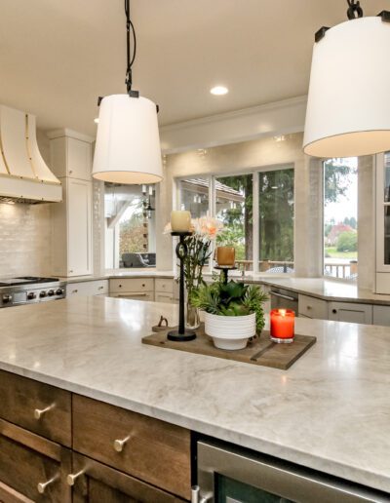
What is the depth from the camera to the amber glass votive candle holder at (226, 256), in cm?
141.7
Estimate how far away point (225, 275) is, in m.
1.403
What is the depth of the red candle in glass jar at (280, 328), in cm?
136.4
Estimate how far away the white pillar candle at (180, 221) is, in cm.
141.4
